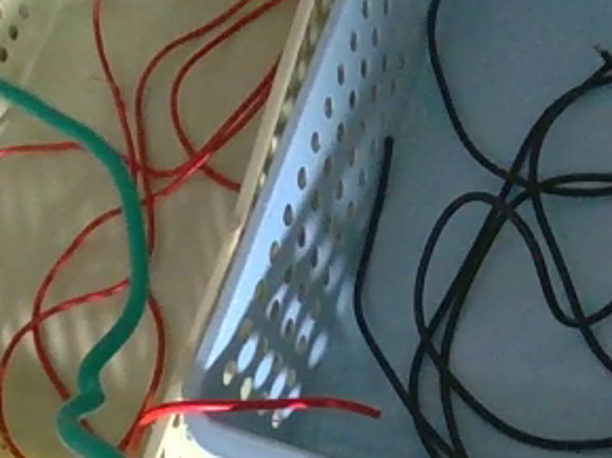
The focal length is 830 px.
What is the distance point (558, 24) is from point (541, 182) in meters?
0.08

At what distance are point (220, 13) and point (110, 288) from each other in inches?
6.29

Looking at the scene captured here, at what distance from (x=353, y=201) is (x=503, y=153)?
0.07 m

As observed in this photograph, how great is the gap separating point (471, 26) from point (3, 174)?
0.24 m

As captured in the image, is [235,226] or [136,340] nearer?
[235,226]

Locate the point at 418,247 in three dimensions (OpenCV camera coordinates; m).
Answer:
(0.045, 0.008, 0.343)

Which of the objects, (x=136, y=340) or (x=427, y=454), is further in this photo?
(x=136, y=340)

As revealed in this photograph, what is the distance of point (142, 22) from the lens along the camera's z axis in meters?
0.45

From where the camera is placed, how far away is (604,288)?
0.32 m

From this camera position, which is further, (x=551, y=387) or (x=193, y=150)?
(x=193, y=150)

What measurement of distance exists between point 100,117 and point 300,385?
19.3 cm

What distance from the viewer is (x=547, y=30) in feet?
1.23

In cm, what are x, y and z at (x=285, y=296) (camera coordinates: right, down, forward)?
(-0.8, 2.4, 29.3)

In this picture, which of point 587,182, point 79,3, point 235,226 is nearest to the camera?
point 235,226

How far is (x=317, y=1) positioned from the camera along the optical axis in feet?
1.03

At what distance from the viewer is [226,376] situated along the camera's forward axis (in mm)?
265

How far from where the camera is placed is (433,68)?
1.233 ft

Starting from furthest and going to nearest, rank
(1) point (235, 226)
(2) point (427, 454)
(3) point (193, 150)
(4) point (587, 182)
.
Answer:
(3) point (193, 150) > (4) point (587, 182) > (2) point (427, 454) > (1) point (235, 226)

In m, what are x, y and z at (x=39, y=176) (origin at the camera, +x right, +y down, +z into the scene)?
(-0.138, -0.027, 0.419)

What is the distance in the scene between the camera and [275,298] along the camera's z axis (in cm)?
28.6

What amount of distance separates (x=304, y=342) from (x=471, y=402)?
64mm

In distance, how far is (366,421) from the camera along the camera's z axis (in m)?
0.31

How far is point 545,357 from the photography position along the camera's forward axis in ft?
1.01
